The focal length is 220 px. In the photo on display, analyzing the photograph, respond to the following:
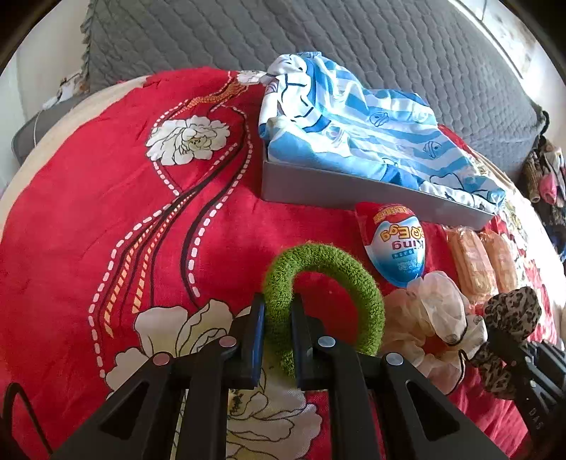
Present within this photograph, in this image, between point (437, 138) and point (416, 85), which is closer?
point (437, 138)

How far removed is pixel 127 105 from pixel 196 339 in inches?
12.43

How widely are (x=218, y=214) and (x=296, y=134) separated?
8.1cm

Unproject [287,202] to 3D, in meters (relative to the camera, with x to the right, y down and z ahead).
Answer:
(0.006, -0.033, 0.177)

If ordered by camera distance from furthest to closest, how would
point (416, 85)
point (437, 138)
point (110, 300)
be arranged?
1. point (416, 85)
2. point (437, 138)
3. point (110, 300)

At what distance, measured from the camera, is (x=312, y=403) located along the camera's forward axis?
3.75 inches

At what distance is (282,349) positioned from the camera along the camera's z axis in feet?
0.340

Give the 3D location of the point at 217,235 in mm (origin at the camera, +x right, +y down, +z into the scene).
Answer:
(-43, -5, 147)

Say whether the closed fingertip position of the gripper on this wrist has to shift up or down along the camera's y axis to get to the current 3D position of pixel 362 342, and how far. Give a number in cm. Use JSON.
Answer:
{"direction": "down", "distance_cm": 2.0}

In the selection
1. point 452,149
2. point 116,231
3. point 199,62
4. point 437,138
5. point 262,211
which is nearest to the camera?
point 116,231

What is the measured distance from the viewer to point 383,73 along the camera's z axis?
42.3 centimetres

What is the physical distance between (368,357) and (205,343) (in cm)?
8.7

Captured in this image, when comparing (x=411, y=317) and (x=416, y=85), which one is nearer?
(x=411, y=317)

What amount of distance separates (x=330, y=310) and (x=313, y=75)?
0.306 meters

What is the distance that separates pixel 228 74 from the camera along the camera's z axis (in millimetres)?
327

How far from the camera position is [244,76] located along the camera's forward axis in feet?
1.118

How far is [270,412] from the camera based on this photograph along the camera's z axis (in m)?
0.093

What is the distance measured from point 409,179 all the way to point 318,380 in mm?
180

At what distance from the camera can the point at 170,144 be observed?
0.590 ft

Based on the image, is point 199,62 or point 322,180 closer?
point 322,180

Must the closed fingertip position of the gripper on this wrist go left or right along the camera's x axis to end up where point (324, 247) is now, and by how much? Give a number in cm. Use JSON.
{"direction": "right", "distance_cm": 2.6}

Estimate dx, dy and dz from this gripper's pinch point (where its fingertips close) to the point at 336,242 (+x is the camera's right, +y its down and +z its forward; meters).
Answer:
(0.044, -0.035, 0.033)

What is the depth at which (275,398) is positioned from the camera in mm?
99

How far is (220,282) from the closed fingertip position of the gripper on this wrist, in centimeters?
3.8

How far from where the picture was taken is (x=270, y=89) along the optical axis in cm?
17.2

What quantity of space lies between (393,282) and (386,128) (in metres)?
0.292

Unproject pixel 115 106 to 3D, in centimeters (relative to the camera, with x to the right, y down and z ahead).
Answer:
(-24.8, -20.6, 21.0)
